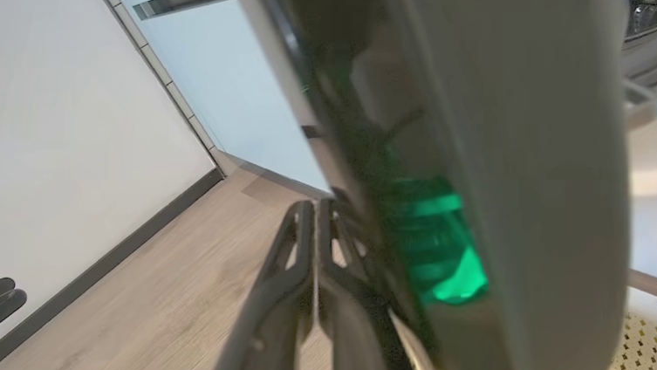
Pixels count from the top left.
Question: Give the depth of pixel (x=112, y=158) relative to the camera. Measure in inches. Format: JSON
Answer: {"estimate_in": 40.3}

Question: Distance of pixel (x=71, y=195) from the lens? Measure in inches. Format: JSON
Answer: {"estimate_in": 39.2}

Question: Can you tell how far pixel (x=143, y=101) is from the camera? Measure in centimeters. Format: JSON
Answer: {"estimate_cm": 102.6}

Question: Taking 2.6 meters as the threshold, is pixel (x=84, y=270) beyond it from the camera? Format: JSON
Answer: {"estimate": false}

